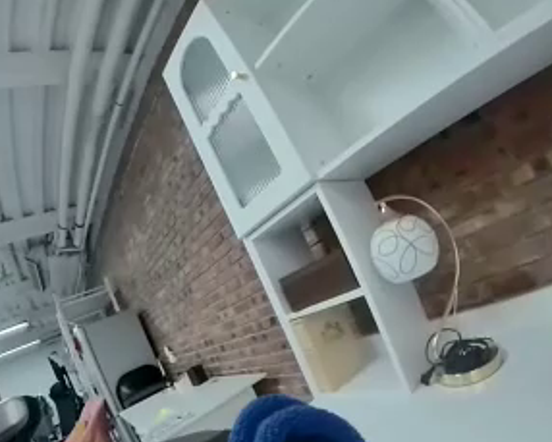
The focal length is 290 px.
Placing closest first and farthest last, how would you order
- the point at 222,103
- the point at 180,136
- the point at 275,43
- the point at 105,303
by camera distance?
the point at 275,43 → the point at 222,103 → the point at 180,136 → the point at 105,303

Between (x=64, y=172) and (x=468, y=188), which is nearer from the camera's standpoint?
(x=468, y=188)

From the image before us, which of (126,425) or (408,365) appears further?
(126,425)

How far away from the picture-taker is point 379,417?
19.37 inches

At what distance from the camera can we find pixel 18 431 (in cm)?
13.6

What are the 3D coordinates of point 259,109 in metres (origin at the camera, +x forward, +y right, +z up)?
(0.706, -0.037, 0.270)

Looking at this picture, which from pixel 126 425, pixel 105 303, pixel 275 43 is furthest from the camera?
pixel 105 303

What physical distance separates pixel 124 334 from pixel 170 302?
0.786 meters

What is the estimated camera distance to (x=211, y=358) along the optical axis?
1.731 metres

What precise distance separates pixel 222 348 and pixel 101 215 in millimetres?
2172

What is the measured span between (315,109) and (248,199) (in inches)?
12.43

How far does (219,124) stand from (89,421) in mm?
2647

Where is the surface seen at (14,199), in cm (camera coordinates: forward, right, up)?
(234.4, -258.7, 35.5)

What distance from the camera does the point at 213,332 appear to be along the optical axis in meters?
1.655

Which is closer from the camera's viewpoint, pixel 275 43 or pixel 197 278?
pixel 275 43

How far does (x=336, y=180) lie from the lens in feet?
2.327

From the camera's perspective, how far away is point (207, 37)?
0.795 meters

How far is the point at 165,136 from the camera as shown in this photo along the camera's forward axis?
5.494 feet

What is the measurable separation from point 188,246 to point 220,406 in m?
0.938

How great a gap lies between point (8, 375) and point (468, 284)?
226.03 inches

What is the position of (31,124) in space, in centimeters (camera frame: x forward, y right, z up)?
(182.9, -180.9, 83.6)

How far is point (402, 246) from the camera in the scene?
20.70 inches

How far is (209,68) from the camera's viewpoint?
830 millimetres
